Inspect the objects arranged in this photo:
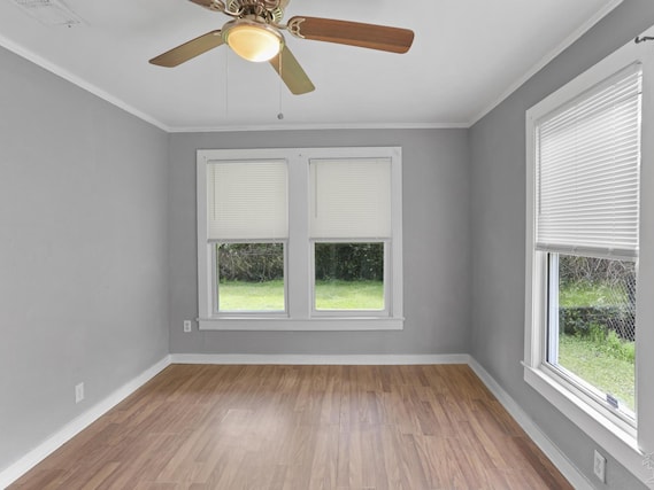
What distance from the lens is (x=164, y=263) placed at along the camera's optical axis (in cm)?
408

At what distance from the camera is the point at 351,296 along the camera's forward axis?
163 inches

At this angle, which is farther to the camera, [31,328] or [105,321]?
[105,321]

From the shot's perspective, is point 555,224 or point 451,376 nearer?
point 555,224

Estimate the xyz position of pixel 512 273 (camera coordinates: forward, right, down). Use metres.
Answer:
(2.96, 1.49, 0.23)

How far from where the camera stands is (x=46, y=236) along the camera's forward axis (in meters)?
2.54

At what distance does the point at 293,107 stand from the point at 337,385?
2.61 meters

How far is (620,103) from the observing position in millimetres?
1748

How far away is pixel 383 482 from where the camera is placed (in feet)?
7.06

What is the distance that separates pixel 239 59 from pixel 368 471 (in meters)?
2.76

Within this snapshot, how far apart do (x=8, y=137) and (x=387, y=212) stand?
309cm

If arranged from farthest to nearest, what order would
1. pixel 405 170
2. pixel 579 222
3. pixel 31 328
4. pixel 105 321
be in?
pixel 405 170 → pixel 105 321 → pixel 31 328 → pixel 579 222

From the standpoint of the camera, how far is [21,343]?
235 centimetres

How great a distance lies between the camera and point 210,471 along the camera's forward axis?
2298 millimetres

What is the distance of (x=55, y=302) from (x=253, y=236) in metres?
1.88

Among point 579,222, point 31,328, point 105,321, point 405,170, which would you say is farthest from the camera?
point 405,170

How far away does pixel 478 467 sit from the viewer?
89.4 inches

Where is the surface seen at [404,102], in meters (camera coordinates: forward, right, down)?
(3.33, 0.69, -1.28)

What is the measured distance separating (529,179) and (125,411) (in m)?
3.60

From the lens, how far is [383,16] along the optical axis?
2.01m

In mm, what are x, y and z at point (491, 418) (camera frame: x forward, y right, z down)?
(2843, 1268, 1336)

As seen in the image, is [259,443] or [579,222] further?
[259,443]

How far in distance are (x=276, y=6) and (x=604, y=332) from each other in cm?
229
